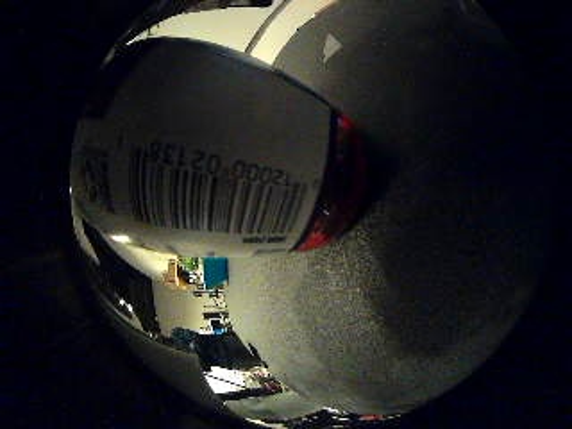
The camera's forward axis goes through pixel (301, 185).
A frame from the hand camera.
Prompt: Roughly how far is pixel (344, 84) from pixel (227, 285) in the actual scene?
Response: About 541 mm.

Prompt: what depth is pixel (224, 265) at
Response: About 369 mm.

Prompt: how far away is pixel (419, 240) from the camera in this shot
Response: About 32 mm.

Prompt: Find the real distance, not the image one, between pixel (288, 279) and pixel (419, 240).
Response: About 82 mm.

